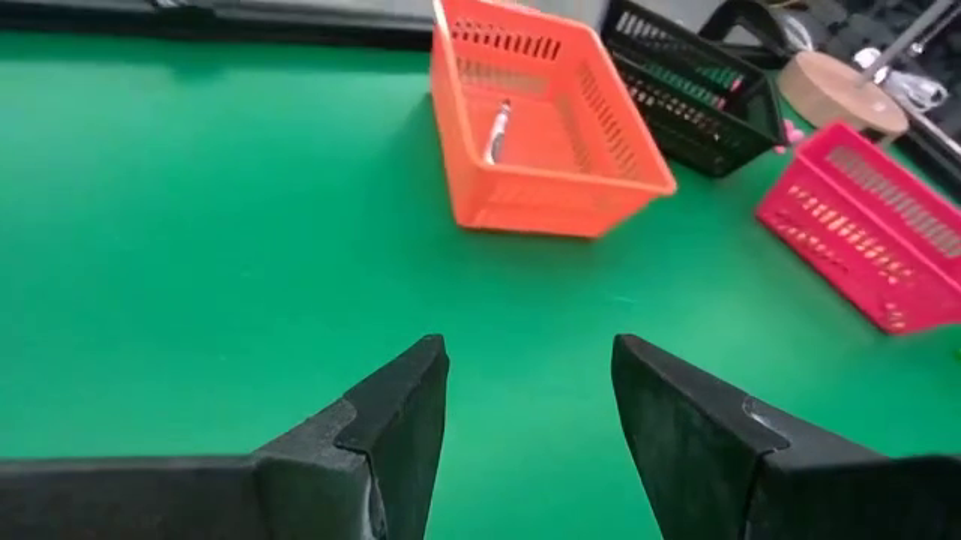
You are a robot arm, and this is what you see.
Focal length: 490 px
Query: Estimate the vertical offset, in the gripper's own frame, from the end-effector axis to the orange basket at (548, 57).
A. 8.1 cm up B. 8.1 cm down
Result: A.
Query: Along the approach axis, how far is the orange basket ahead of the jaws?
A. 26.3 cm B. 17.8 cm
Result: A.
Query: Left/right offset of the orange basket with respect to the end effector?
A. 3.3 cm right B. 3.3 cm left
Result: A.
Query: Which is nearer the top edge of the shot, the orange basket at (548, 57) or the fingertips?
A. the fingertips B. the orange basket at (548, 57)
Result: B.
